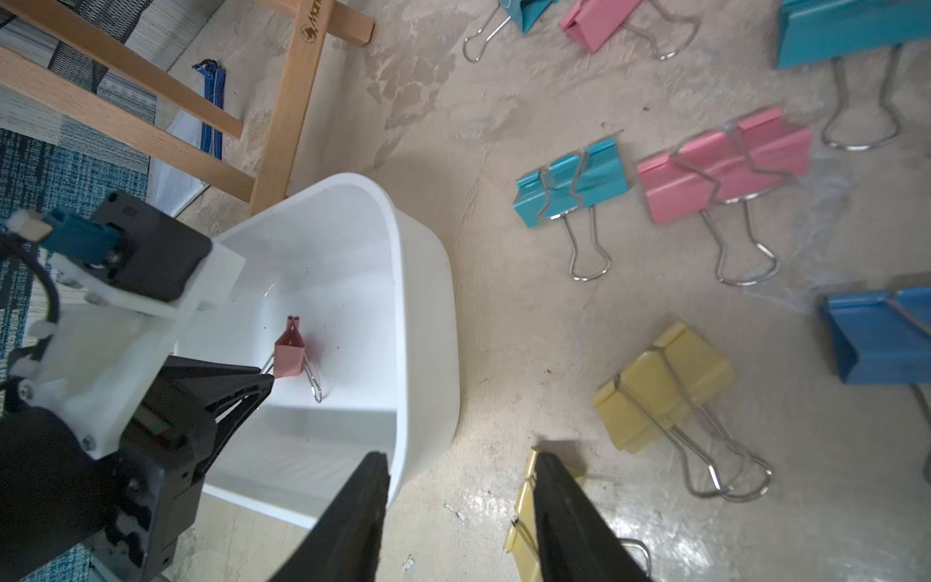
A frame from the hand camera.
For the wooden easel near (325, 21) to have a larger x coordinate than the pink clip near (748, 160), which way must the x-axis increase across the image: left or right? Left
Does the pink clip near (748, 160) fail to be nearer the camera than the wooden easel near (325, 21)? No
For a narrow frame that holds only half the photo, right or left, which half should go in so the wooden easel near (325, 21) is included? Left
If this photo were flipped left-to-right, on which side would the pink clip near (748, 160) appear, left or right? Left
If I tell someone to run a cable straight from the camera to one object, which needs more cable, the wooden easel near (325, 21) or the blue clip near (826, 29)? The wooden easel
